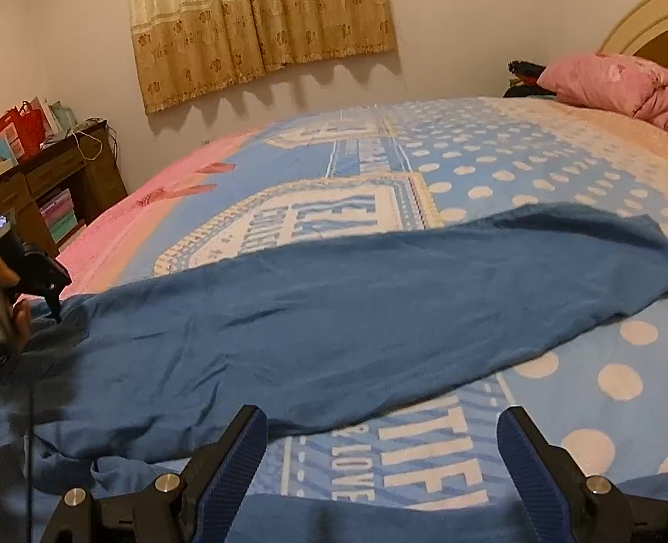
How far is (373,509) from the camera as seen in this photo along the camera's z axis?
0.135 metres

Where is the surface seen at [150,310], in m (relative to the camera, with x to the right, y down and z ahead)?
(-0.190, 0.034, 0.328)

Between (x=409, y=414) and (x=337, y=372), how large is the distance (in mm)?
54

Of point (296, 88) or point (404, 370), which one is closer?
point (404, 370)

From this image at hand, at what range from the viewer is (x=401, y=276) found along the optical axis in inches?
11.77

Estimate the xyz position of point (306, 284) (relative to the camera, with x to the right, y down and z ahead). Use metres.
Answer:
(-0.024, 0.011, 0.313)

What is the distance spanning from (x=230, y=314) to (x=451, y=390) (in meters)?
0.193

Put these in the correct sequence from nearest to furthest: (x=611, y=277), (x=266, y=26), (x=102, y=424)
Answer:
(x=102, y=424) → (x=611, y=277) → (x=266, y=26)

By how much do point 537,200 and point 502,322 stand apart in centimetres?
23.4

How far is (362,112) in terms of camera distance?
1.079 metres

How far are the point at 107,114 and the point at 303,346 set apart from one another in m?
2.471

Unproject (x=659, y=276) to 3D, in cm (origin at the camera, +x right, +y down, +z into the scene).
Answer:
(27.6, -0.6, 20.9)

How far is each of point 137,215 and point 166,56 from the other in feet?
5.818

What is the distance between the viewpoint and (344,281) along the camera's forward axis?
0.307m

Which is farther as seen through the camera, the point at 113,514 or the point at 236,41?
the point at 236,41

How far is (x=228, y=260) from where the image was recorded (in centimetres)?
38.0

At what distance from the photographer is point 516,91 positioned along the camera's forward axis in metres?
1.553

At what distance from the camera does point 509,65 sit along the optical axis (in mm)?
1594

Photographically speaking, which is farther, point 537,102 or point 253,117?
point 253,117

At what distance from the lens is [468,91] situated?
1842 mm

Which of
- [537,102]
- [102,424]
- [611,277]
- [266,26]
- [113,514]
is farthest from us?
[266,26]

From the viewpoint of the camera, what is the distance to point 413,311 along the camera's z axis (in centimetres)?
25.8

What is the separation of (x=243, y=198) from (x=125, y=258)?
0.203 m
